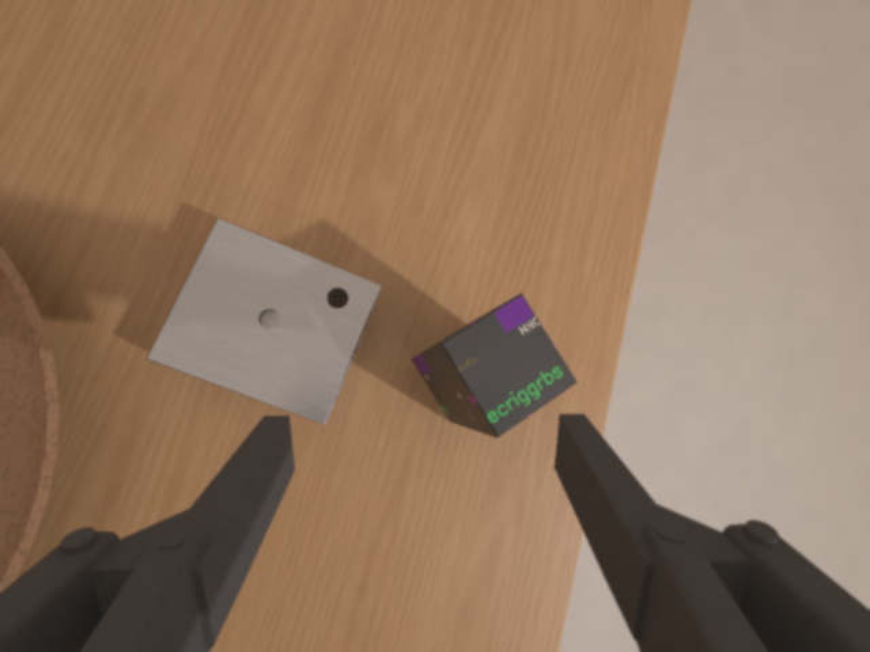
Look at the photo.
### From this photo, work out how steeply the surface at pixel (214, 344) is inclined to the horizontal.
0 degrees

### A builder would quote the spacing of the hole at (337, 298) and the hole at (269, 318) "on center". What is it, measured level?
3 cm

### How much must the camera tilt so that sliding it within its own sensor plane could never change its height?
13 degrees

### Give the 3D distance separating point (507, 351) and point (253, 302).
11 cm

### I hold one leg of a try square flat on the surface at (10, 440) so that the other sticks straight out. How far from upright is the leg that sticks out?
30 degrees

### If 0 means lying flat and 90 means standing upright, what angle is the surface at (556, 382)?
0 degrees

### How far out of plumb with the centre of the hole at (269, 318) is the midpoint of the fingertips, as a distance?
7 cm

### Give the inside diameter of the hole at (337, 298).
1 cm

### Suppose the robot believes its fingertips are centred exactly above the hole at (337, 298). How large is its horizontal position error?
6 cm

